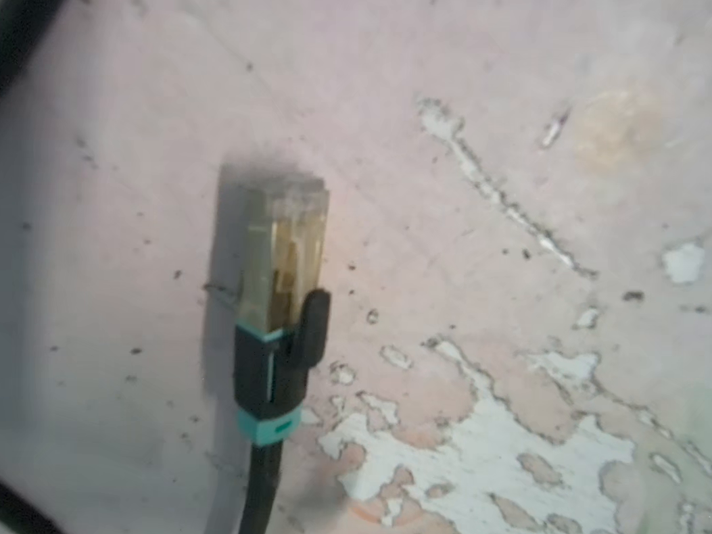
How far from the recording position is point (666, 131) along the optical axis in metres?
0.079

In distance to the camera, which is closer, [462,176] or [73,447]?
[462,176]

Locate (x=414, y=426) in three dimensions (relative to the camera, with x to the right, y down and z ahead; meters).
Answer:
(0.013, 0.035, 0.103)

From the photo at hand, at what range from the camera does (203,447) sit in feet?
0.339

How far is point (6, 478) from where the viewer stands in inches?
4.16

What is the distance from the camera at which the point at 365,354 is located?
0.094 m

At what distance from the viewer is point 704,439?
10.7 cm

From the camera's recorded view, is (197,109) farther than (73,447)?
No

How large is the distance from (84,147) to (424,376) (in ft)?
0.248

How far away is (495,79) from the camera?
74 mm

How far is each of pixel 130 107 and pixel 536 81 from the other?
0.062 meters

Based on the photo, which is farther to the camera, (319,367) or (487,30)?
(319,367)

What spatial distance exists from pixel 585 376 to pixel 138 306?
3.63 inches

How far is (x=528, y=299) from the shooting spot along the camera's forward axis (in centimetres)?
9.0

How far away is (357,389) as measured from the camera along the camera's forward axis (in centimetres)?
9.7

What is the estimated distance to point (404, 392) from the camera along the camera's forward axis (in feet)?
0.323

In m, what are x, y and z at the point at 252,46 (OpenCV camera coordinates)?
(-0.016, -0.030, 0.069)

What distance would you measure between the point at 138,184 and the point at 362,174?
0.126 ft

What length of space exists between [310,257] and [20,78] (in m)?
0.052

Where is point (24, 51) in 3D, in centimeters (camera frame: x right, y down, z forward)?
(-5.0, -3.0, 6.6)
